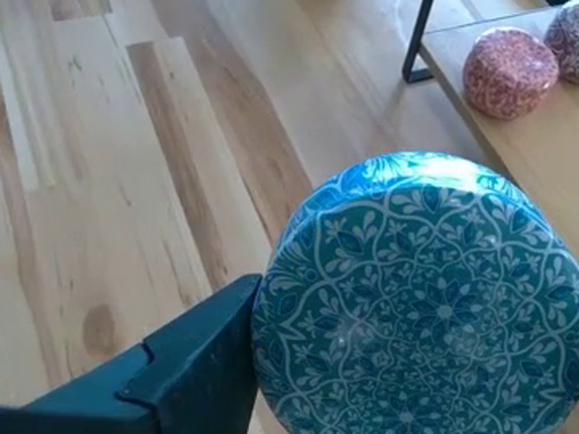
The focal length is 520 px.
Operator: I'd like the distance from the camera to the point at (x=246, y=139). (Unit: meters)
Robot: About 0.393 m from the camera.
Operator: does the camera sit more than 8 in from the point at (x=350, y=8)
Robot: yes
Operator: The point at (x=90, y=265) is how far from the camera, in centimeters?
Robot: I'd estimate 33.9 cm.
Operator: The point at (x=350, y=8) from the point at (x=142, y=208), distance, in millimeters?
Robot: They're about 265 mm apart.
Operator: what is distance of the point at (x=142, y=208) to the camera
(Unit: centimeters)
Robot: The camera is 36.0 cm from the point at (x=142, y=208).
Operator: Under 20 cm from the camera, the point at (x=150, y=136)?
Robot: no
